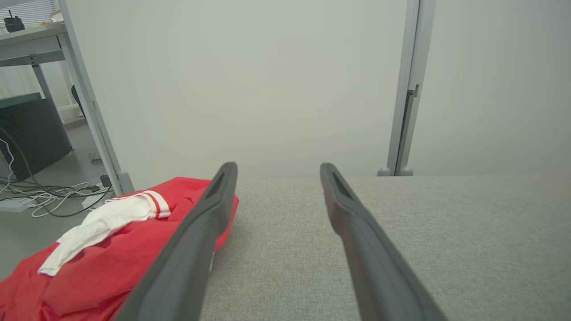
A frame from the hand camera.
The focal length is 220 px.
[request] Let me know the depth of the surface at (291, 58).
a) 0.280 m b) 0.613 m c) 1.342 m
[reply] b
[request] Compute the depth of the surface at (433, 223) in camera coordinates.
a) 0.110 m b) 0.179 m c) 0.290 m d) 0.068 m
[reply] c
[request] Give me the depth of the surface at (315, 181).
a) 0.930 m b) 0.444 m c) 1.946 m d) 0.212 m
[reply] b
[request] How far away does the surface at (359, 80) sit from the point where this was shot?
a) 1.126 m b) 0.620 m
[reply] b
[request] Am I right that the surface at (155, 213) is closer to the camera than the surface at (111, 252), or not?
a) No b) Yes
[reply] a
[request] Could you estimate how far the surface at (122, 255) is from the camera?
a) 0.769 m b) 0.175 m c) 0.367 m
[reply] b
[request] What's the distance between the surface at (122, 255) and the surface at (155, 213)?
a) 0.068 m b) 0.119 m
[reply] a
